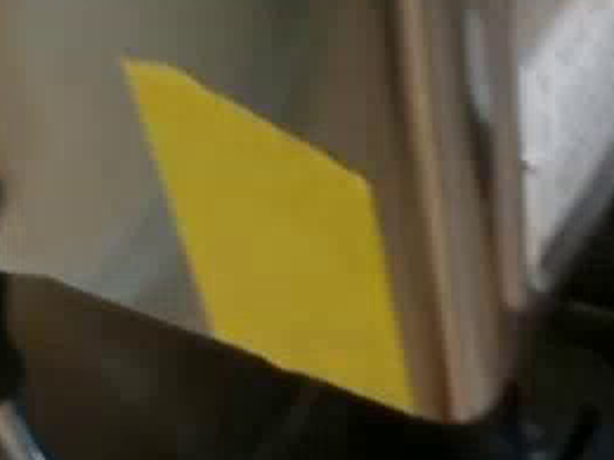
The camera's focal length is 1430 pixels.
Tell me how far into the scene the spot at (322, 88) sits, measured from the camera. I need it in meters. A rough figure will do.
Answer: Somewhere near 0.12 m.
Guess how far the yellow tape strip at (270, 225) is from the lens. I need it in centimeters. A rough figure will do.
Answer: Looks like 14 cm.
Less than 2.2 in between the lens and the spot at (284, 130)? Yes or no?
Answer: No.
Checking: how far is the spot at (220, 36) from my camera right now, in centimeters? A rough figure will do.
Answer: Close to 12 cm.
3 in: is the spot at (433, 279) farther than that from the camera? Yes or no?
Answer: Yes.
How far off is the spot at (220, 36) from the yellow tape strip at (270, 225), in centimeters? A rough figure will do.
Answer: Somewhere around 2 cm.
